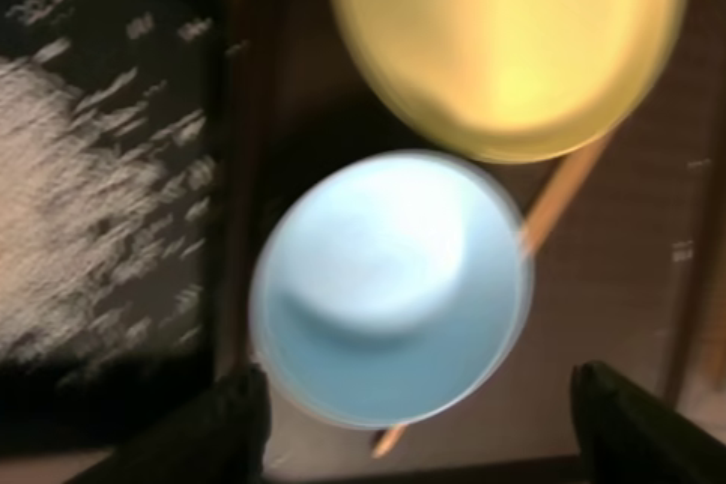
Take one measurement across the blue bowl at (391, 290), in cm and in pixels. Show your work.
Physical size ≈ 11.8 cm
Edge pixels: (325, 181), (456, 400)
Size in the image = √((456 - 325)² + (400 - 181)²) = 255 px
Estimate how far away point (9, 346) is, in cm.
20.0
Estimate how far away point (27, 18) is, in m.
0.18
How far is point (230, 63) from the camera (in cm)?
21.1
